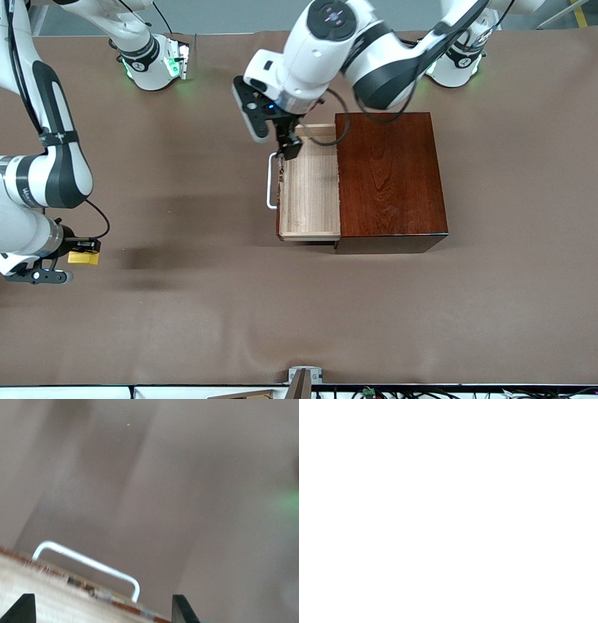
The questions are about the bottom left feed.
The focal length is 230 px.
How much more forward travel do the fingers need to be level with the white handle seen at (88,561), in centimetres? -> 32.1
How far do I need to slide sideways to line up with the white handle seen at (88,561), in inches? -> 2.1 to the left
